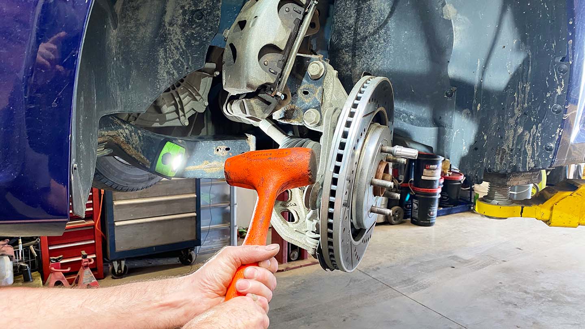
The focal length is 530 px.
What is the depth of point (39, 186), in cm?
70.7
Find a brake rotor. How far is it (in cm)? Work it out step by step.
Location: (356, 172)
Opposite edges: (339, 269), (373, 78)
Span in the image = √((373 - 339)² + (269 - 78)²) = 194 px
True span ≈ 35.6 cm
Depth = focal length · true span / span in the image = 530 · 35.6 / 194 = 97.3 cm
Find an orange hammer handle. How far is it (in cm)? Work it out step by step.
Location: (256, 233)
Opposite edges: (228, 299), (271, 188)
Span in the image = √((271 - 228)² + (299 - 188)²) = 119 px
True span ≈ 17.3 cm
Depth = focal length · true span / span in the image = 530 · 17.3 / 119 = 77.1 cm
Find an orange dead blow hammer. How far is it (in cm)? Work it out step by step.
Location: (267, 187)
Opposite edges: (226, 299), (284, 148)
Span in the image = √((284 - 226)² + (299 - 148)²) = 162 px
True span ≈ 24.6 cm
Depth = focal length · true span / span in the image = 530 · 24.6 / 162 = 80.5 cm
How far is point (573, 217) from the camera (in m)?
1.38
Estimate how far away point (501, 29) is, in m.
1.16
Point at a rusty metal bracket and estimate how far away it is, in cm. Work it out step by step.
Location: (152, 144)
Opposite edges: (98, 139), (253, 149)
Span in the image = √((253 - 98)² + (149 - 139)²) = 155 px
True span ≈ 34.8 cm
Depth = focal length · true span / span in the image = 530 · 34.8 / 155 = 119.0 cm
